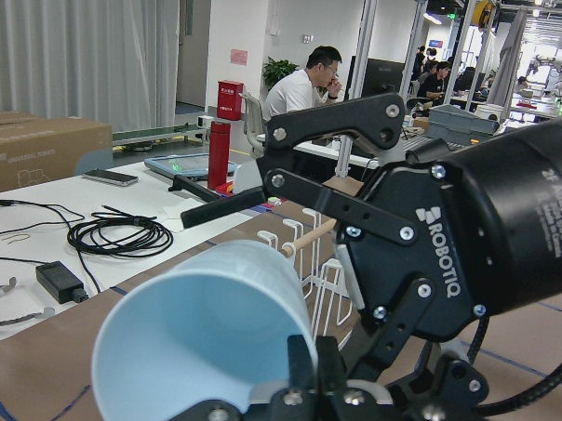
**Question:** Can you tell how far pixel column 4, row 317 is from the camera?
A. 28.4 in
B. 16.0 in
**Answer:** A

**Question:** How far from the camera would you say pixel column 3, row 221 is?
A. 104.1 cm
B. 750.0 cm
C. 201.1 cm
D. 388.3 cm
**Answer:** A

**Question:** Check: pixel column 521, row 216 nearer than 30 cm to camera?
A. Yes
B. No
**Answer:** A

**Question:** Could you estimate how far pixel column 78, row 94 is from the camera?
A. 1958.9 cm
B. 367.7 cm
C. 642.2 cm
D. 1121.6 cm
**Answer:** B

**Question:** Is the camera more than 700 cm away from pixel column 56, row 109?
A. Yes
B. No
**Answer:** B

